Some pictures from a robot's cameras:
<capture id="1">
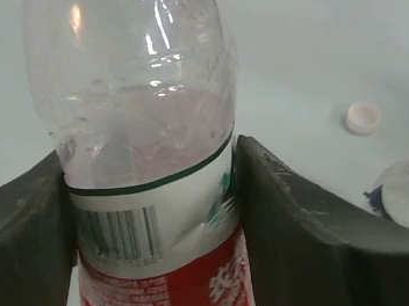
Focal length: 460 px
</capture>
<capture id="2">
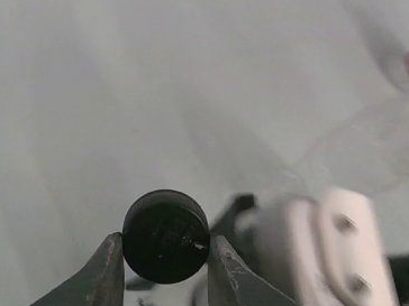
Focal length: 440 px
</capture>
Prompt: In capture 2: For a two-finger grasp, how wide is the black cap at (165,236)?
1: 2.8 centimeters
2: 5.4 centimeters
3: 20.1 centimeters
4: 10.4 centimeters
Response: 1

